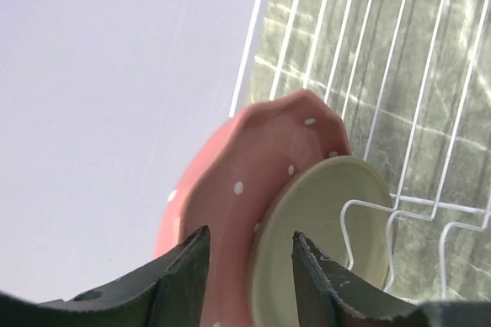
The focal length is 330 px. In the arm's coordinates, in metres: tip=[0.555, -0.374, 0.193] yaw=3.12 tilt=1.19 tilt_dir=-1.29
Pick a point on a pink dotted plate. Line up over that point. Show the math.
Pink dotted plate: at (275, 139)
Where the gripper would land: (337, 248)
Gap right in the picture ≈ -0.004 m
Gap up in the picture ≈ 0.056 m
Picture right, in the arm's axes = (cos(yaw), sin(yaw)) = (cos(3.12), sin(3.12)) = (-1.000, 0.022)
Picture up, in the arm's axes = (-sin(yaw), cos(yaw)) = (-0.022, -1.000)
Move = gap right × picture right + gap up × picture up = -0.004 × (-1.000, 0.022) + 0.056 × (-0.022, -1.000) = (0.003, -0.056) m
Target = tip + move = (0.555, -0.374) + (0.003, -0.056) = (0.558, -0.430) m
Distance to move = √(0.003² + (-0.056)²) = 0.056 m
Lined up already (within 0.02 m)? 0.056 ≥ 0.02, so no
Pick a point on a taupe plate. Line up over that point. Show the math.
Taupe plate: at (307, 207)
Where the gripper would land: (337, 248)
Gap right in the picture ≈ -0.002 m
Gap up in the picture ≈ 0.023 m
Picture right, in the arm's axes = (cos(yaw), sin(yaw)) = (cos(3.12), sin(3.12)) = (-1.000, 0.022)
Picture up, in the arm's axes = (-sin(yaw), cos(yaw)) = (-0.022, -1.000)
Move = gap right × picture right + gap up × picture up = -0.002 × (-1.000, 0.022) + 0.023 × (-0.022, -1.000) = (0.001, -0.023) m
Target = tip + move = (0.555, -0.374) + (0.001, -0.023) = (0.556, -0.397) m
Distance to move = √(0.001² + (-0.023)²) = 0.023 m
Lined up already (within 0.02 m)? 0.023 ≥ 0.02, so no
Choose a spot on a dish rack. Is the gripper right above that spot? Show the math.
Dish rack: at (427, 76)
Where the gripper would land: (337, 248)
Gap right in the picture ≈ 0.055 m
Gap up in the picture ≈ 0.141 m
Picture right, in the arm's axes = (cos(yaw), sin(yaw)) = (cos(3.12), sin(3.12)) = (-1.000, 0.022)
Picture up, in the arm's axes = (-sin(yaw), cos(yaw)) = (-0.022, -1.000)
Move = gap right × picture right + gap up × picture up = 0.055 × (-1.000, 0.022) + 0.141 × (-0.022, -1.000) = (-0.058, -0.140) m
Target = tip + move = (0.555, -0.374) + (-0.058, -0.140) = (0.497, -0.514) m
Distance to move = √((-0.058)² + (-0.140)²) = 0.152 m
Lined up (within 0.02 m)? 0.152 ≥ 0.02, so no
